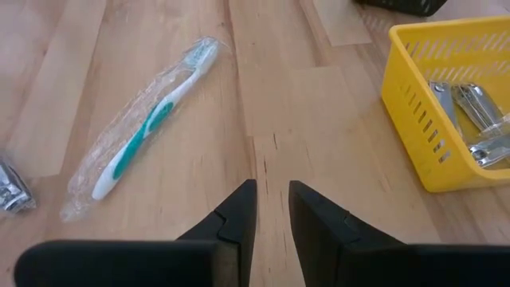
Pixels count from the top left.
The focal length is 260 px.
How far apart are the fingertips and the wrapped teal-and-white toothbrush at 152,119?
I estimate 129 mm.
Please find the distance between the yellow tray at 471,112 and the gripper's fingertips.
It's 183 mm.
